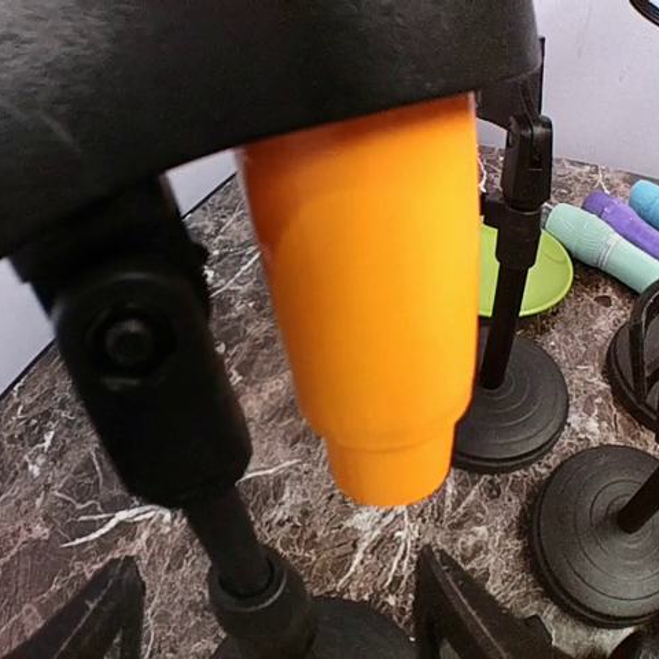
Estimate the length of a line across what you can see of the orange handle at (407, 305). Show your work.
Real span ≈ 2.9 cm
Edges: (282, 331), (477, 292)
Span in the image = √((477 - 282)² + (331 - 292)²) = 199 px
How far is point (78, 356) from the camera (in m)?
0.054
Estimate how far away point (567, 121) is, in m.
0.533
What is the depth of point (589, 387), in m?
0.277
